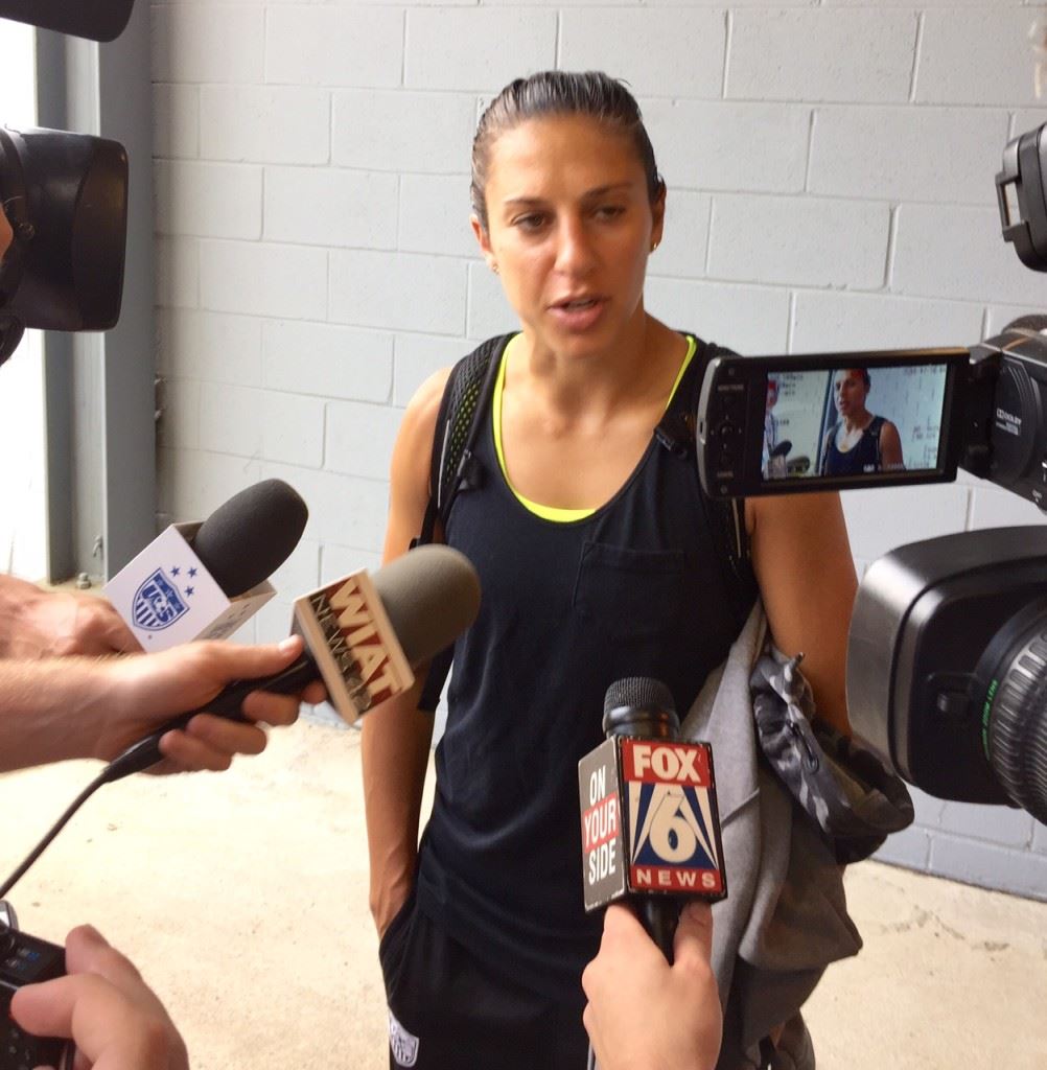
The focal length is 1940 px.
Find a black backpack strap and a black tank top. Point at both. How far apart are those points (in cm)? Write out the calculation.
Black backpack strap: pixel (456, 465), depth ≈ 155.5 cm
Black tank top: pixel (557, 693), depth ≈ 149.6 cm
Gap in the image plane ≈ 19.4 cm
Depth gap = 155.5 − 149.6 = 5.9 cm
Total distance = √(gap in the image plane² + depth gap²) = √(19.4² + 5.9²) = 20.3 cm
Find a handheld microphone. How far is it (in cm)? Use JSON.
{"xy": [355, 641], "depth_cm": 117.1}
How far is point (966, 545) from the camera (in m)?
1.049
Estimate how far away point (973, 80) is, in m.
2.181
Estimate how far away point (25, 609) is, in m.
1.451
